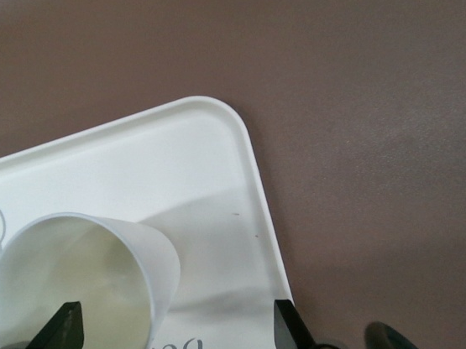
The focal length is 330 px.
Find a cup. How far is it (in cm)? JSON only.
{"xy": [117, 266], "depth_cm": 21.2}
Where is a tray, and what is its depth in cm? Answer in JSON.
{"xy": [170, 167], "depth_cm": 21.3}
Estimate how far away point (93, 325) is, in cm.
18.4
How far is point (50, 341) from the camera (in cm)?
11.8
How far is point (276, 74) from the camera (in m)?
0.205
